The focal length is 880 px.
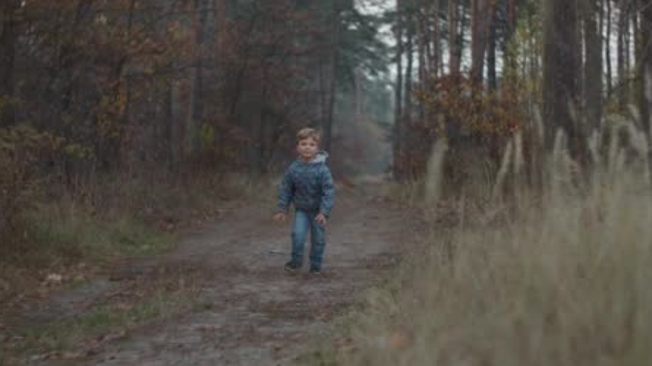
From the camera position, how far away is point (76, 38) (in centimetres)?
1688

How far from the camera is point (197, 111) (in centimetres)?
2562

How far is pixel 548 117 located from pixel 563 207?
6.70 meters

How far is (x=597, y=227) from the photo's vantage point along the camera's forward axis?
198 inches

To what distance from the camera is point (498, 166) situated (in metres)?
16.7

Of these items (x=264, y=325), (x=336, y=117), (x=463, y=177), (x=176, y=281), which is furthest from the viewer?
(x=336, y=117)

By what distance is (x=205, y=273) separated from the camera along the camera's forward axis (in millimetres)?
10511

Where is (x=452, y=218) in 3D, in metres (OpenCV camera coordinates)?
(2.09, 0.60, 14.61)

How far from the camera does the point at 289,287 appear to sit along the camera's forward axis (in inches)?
369

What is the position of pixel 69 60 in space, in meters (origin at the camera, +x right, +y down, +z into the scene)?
(-4.99, -2.38, 16.95)

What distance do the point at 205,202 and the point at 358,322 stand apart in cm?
1435

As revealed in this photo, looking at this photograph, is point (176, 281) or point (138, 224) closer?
point (176, 281)

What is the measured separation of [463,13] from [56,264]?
36.6 metres

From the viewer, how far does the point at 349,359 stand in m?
5.05

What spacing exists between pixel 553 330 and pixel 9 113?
1416cm

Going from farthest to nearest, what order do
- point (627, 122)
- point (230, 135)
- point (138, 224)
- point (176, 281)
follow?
point (230, 135) → point (138, 224) → point (176, 281) → point (627, 122)

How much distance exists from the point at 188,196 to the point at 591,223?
15.0 metres

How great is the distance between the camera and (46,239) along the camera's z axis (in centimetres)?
1124

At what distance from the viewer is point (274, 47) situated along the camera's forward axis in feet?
109

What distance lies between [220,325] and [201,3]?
18.0 meters

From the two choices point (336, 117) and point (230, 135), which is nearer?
point (230, 135)

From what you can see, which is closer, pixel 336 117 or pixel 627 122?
pixel 627 122

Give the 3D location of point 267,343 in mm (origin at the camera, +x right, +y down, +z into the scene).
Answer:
(-431, 1180, 6446)
